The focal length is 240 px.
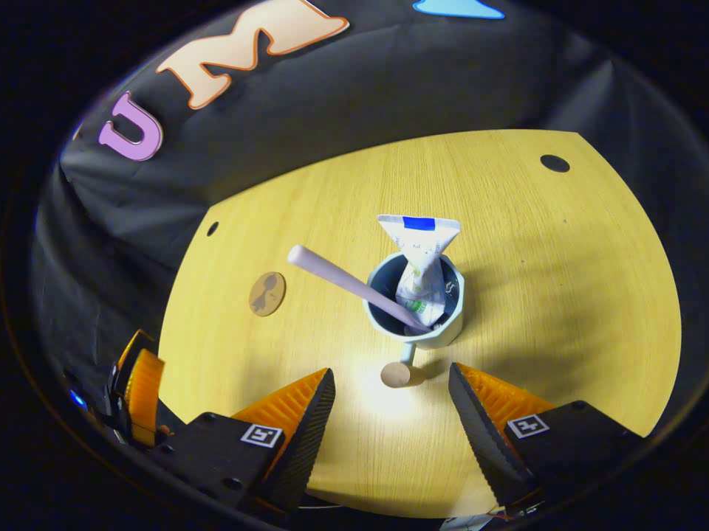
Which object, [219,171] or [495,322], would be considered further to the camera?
[219,171]

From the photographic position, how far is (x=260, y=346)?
333mm

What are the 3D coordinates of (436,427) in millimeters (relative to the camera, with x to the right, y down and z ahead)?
(79, 193, 181)

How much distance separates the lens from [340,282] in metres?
0.135

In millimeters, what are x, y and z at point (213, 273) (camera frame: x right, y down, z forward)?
(-337, 20, 492)

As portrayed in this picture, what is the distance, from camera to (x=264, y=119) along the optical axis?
0.399 metres

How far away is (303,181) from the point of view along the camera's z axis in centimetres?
51.5

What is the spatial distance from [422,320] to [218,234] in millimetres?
608

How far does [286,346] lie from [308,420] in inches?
9.70

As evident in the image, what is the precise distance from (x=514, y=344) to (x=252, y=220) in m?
0.569

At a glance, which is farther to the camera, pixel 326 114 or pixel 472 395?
pixel 326 114

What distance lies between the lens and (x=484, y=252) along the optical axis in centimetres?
25.3

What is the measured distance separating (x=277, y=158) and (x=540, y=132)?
2.017ft

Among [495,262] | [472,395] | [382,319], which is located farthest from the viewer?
[495,262]

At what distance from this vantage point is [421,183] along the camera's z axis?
14.01 inches

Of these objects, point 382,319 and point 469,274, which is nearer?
point 382,319

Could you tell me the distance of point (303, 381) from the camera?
0.410ft

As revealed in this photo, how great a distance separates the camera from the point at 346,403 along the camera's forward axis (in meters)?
0.238

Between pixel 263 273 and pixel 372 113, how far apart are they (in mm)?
410

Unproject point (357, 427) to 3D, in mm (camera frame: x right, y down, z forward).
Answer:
(-4, 213, 216)

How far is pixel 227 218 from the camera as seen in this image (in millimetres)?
605

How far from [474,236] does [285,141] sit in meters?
0.467

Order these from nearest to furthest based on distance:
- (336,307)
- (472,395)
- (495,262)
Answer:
(472,395), (495,262), (336,307)
